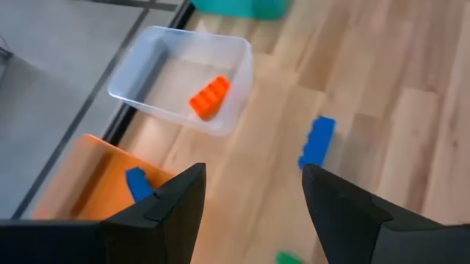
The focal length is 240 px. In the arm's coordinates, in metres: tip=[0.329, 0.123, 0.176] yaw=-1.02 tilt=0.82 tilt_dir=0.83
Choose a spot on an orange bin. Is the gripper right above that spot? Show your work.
Orange bin: pixel (87, 182)
Going straight down, the gripper lands at: (293, 215)
Offset right in the picture ≈ -0.293 m
Offset up in the picture ≈ 0.052 m
Picture right, in the arm's axes = (cos(yaw), sin(yaw)) = (cos(-1.02), sin(-1.02)) = (0.523, -0.852)
Picture up, in the arm's axes = (-sin(yaw), cos(yaw)) = (0.852, 0.523)
Move = offset right × picture right + offset up × picture up = -0.293 × (0.523, -0.852) + 0.052 × (0.852, 0.523) = (-0.109, 0.277) m
New position = tip + move = (0.329, 0.123) + (-0.109, 0.277) = (0.220, 0.400) m
Length of the move = √((-0.109)² + 0.277²) = 0.298 m
Lined up (within 0.02 m)? 0.298 ≥ 0.02, so no
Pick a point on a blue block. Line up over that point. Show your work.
Blue block: pixel (137, 182)
Going straight down, the gripper lands at: (293, 215)
Offset right in the picture ≈ -0.191 m
Offset up in the picture ≈ 0.042 m
Picture right, in the arm's axes = (cos(yaw), sin(yaw)) = (cos(-1.02), sin(-1.02)) = (0.523, -0.852)
Picture up, in the arm's axes = (-sin(yaw), cos(yaw)) = (0.852, 0.523)
Move = offset right × picture right + offset up × picture up = -0.191 × (0.523, -0.852) + 0.042 × (0.852, 0.523) = (-0.064, 0.185) m
New position = tip + move = (0.329, 0.123) + (-0.064, 0.185) = (0.265, 0.308) m
Length of the move = √((-0.064)² + 0.185²) = 0.196 m
Lined up already (within 0.02 m)? 0.196 ≥ 0.02, so no
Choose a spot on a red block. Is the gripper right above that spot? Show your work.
Red block: pixel (209, 98)
Going straight down, the gripper lands at: (293, 215)
Offset right in the picture ≈ -0.097 m
Offset up in the picture ≈ 0.157 m
Picture right, in the arm's axes = (cos(yaw), sin(yaw)) = (cos(-1.02), sin(-1.02)) = (0.523, -0.852)
Picture up, in the arm's axes = (-sin(yaw), cos(yaw)) = (0.852, 0.523)
Move = offset right × picture right + offset up × picture up = -0.097 × (0.523, -0.852) + 0.157 × (0.852, 0.523) = (0.083, 0.165) m
New position = tip + move = (0.329, 0.123) + (0.083, 0.165) = (0.412, 0.288) m
Length of the move = √(0.083² + 0.165²) = 0.185 m
Lined up (within 0.02 m)? 0.185 ≥ 0.02, so no
